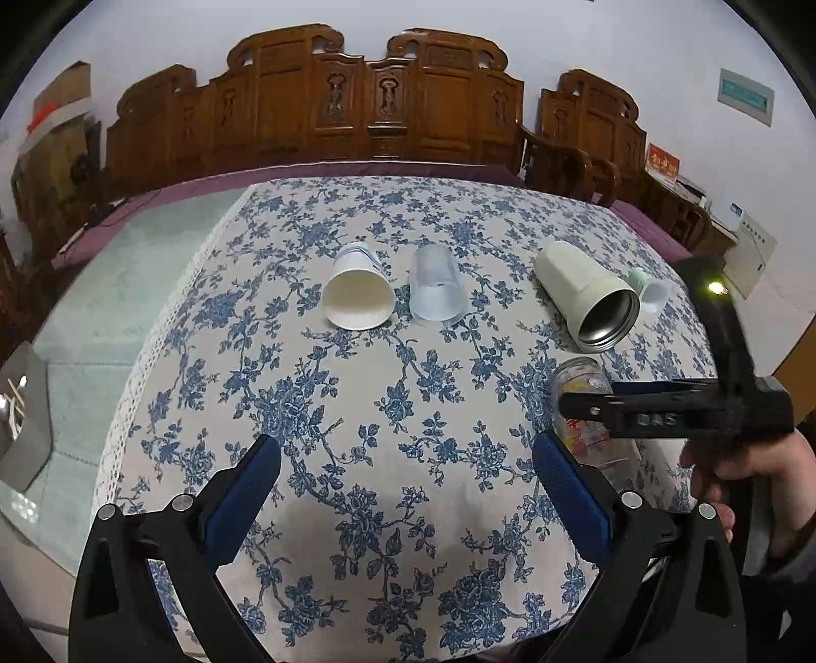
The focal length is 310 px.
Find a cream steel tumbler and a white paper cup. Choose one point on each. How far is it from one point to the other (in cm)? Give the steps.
Cream steel tumbler: pixel (587, 301), depth ≈ 27.8 cm
White paper cup: pixel (357, 296), depth ≈ 29.5 cm
Gap across the image ≈ 22.9 cm
Depth gap = 29.5 - 27.8 = 1.7 cm
Total distance = √(gap across the image² + depth gap²) = √(22.9² + 1.7²) = 23.0 cm
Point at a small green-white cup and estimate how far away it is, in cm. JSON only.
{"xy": [651, 291], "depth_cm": 37.2}
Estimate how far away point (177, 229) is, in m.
0.473
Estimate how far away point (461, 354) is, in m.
0.305
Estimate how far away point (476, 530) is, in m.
0.193
